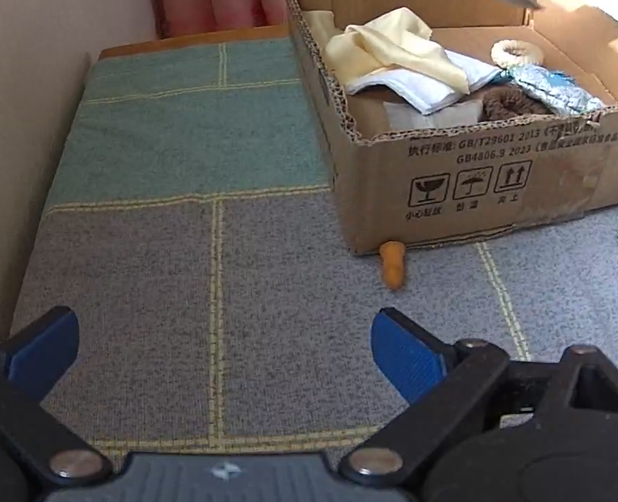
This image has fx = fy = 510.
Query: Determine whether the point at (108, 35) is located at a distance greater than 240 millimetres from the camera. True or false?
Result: true
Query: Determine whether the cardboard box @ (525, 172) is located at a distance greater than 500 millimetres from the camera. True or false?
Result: false
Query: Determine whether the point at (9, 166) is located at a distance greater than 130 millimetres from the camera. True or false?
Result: true
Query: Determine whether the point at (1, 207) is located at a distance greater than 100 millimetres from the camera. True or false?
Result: true
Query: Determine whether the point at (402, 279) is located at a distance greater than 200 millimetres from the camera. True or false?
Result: true
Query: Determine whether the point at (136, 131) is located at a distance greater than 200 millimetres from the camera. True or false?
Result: true
